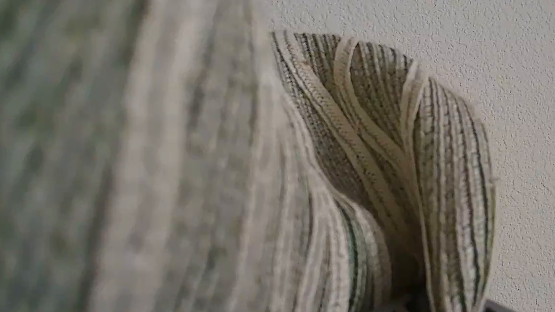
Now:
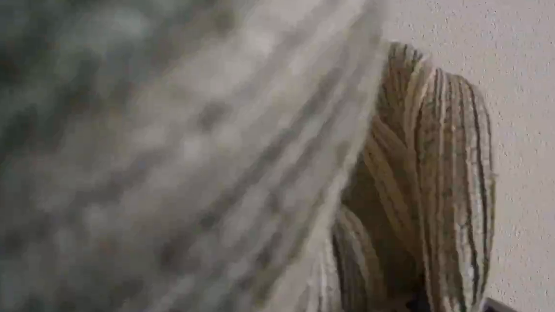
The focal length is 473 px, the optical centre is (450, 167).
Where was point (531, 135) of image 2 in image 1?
out of view
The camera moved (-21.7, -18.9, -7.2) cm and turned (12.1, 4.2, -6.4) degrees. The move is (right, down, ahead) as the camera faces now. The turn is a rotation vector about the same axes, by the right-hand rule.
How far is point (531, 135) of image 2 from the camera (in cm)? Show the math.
Same point in image 1: out of view, so can't triangulate
Depth ≈ 42.9 cm
